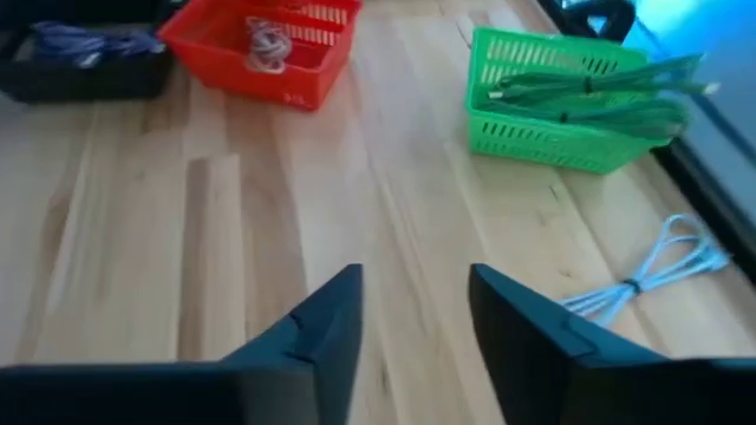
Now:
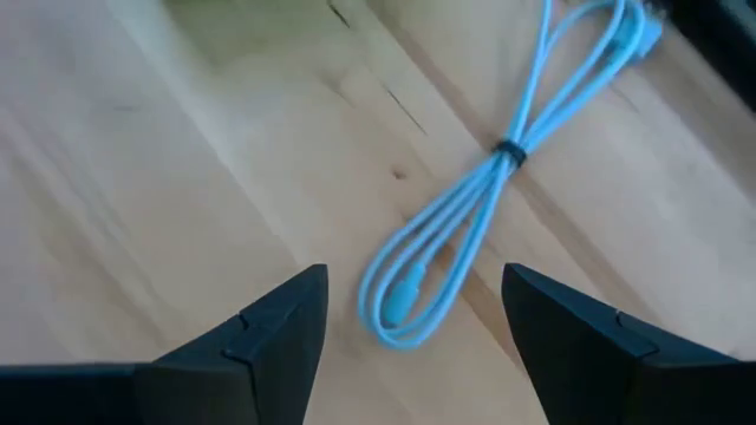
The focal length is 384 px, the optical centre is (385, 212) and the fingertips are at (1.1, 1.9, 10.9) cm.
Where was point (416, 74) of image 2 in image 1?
[586, 233]
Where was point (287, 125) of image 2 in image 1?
[514, 231]
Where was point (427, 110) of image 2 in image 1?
[588, 250]
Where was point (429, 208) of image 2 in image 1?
[579, 296]
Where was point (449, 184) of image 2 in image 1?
[594, 289]
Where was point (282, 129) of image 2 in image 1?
[511, 231]
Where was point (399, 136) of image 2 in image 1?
[571, 256]
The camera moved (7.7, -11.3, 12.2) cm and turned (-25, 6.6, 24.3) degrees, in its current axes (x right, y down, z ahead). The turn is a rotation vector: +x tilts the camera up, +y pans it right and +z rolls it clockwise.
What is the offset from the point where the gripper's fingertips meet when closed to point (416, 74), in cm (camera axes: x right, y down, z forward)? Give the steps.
In image 1: (586, 233)
Lens distortion: small
With the camera's turn undone = (586, 233) rotated by (25, -6.6, -24.3) degrees = (507, -19)
Shift in y = -19 − 74 = -93 px
Pixels from centre = -19 − 212 = -231 px
Depth = (focal length × move down − pixels from centre × move ahead) ÷ shift = (384 × (-11.3) − (-231) × 12.2) ÷ (-93) = (-4339.2 − (-2818.2)) ÷ (-93) = -1521 ÷ (-93) = 16.4 cm
Right of the camera = (x − centre x) × depth ÷ focal length = (416 − 385) × 16.4 ÷ 384 = 1.3 cm
Down from the camera = (y − centre y) × depth ÷ focal length = (74 − 212) × 16.4 ÷ 384 = -5.9 cm
Offset = (right, down, depth) − fingertips = (1.3, -5.9, 16.4) − (1.1, 1.9, 10.9) = (0.2, -7.8, 5.5) cm
Would closing now pinch that exact spot? no
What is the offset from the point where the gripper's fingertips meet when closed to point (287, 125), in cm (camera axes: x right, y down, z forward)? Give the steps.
In image 1: (514, 231)
Lens distortion: small
With the camera's turn undone = (514, 231) rotated by (25, -6.6, -24.3) degrees = (437, 11)
Shift in x = 437 − 287 = 150 px
Pixels from centre = 437 − 385 = 52 px
Depth = (focal length × move right − pixels from centre × move ahead) ÷ shift = (384 × 7.7 − 52 × 12.2) ÷ 150 = (2956.8 − 634.4) ÷ 150 = 2322.4 ÷ 150 = 15.5 cm
Right of the camera = (x − centre x) × depth ÷ focal length = (287 − 385) × 15.5 ÷ 384 = -4.0 cm
Down from the camera = (y − centre y) × depth ÷ focal length = (125 − 212) × 15.5 ÷ 384 = -3.5 cm
Offset = (right, down, depth) − fingertips = (-4.0, -3.5, 15.5) − (1.1, 1.9, 10.9) = (-5.1, -5.4, 4.6) cm
Would closing now pinch that exact spot? no
